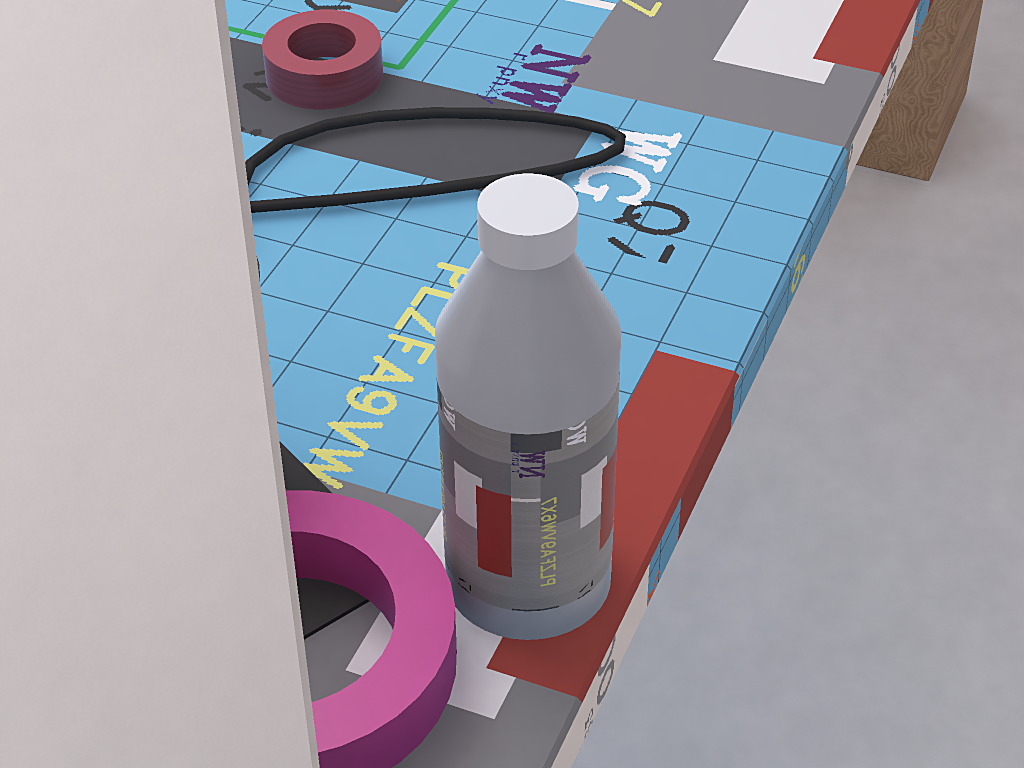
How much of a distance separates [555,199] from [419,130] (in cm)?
32.0

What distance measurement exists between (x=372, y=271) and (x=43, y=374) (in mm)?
494

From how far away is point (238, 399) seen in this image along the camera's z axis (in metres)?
0.352

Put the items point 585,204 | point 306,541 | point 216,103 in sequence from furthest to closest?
point 585,204 → point 306,541 → point 216,103

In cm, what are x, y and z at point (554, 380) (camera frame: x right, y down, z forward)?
(1.3, -0.1, 58.5)

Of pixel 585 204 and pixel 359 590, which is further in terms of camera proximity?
pixel 585 204

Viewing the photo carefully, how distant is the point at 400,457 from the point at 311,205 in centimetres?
15.6

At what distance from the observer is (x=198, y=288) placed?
0.331 m

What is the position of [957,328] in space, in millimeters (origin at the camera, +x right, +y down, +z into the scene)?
(446, -56, 1938)

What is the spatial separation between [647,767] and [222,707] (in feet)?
3.894

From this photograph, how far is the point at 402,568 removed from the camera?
0.653 metres

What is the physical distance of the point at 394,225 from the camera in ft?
2.730

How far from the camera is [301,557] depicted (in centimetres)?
67.5

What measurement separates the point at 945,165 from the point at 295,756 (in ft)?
5.966

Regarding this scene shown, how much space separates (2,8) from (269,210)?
0.560m

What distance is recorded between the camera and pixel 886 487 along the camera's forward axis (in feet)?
5.827

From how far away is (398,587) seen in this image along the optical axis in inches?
25.47

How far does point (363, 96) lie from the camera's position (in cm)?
90.1

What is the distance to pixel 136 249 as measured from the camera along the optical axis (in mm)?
316

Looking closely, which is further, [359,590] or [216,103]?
[359,590]

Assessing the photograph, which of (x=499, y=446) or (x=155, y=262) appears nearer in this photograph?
(x=155, y=262)

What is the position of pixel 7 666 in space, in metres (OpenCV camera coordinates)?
(-0.091, 0.051, 0.349)

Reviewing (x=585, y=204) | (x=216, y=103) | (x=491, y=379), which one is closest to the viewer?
(x=216, y=103)
